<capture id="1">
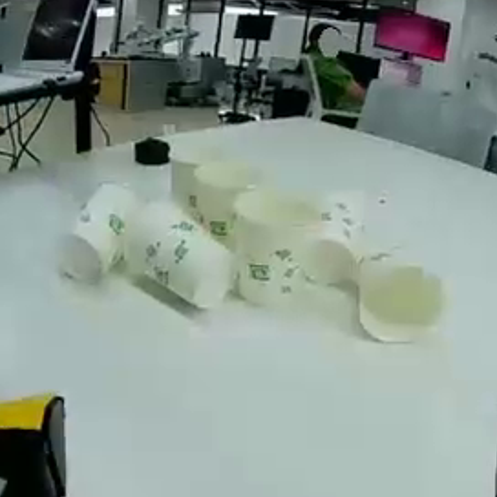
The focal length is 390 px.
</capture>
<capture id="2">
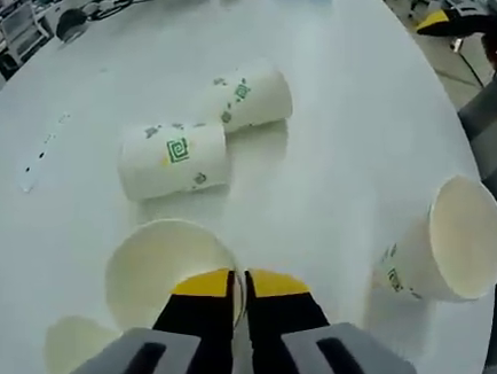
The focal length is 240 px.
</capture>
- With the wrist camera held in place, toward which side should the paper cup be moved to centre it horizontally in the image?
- Right
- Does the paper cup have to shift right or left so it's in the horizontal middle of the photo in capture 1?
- Right
